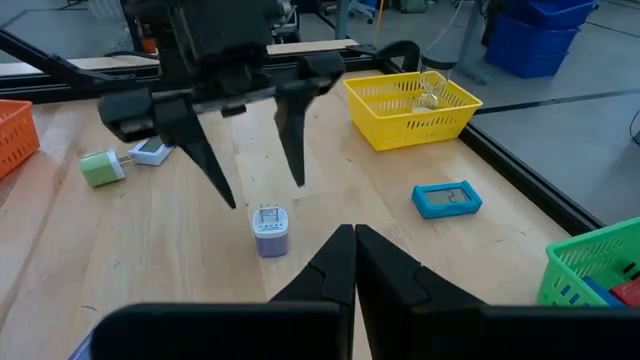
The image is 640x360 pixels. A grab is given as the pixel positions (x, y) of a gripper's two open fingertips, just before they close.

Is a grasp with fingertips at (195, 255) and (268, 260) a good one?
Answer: No

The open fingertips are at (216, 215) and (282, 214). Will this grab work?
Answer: No

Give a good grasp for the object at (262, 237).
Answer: [[243, 242], [299, 237]]

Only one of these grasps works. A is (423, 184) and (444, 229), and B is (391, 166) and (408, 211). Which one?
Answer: A

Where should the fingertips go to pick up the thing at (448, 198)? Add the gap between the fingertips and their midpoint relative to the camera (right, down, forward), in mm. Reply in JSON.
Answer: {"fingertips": [[429, 180], [463, 231]], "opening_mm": 76, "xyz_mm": [130, 24, 343]}

